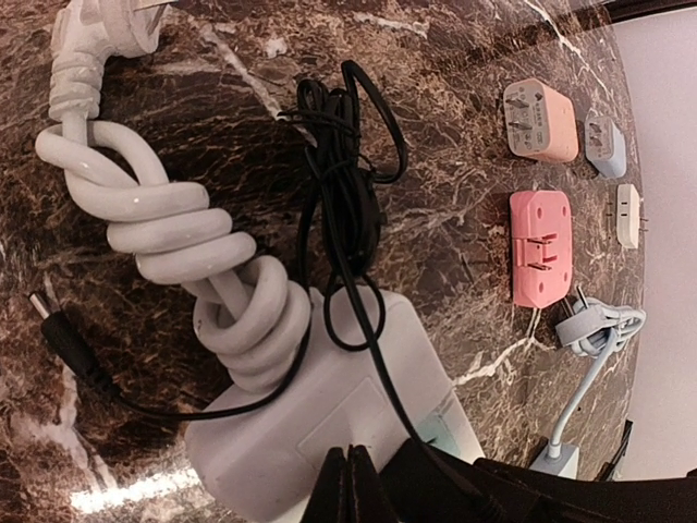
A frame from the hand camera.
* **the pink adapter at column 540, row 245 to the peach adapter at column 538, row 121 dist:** 0.066 meters
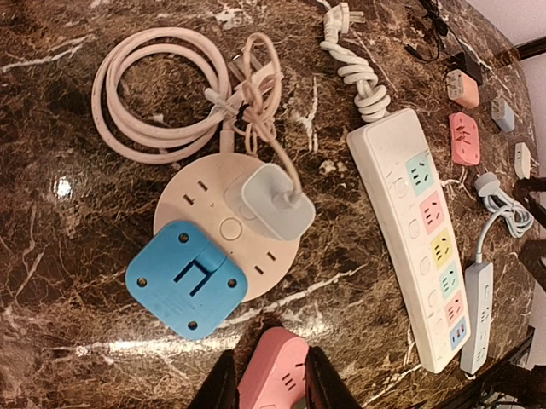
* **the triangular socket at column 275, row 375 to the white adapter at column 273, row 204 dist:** 0.131 meters
